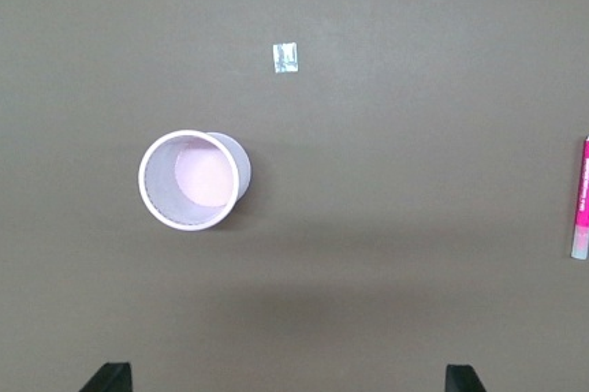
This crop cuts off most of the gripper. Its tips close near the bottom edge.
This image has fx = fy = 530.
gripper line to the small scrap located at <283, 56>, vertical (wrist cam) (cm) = 15 up
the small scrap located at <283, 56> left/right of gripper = left
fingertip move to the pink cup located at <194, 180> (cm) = 12 to the left / 2 up / 39 forward
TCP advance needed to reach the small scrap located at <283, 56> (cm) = 39
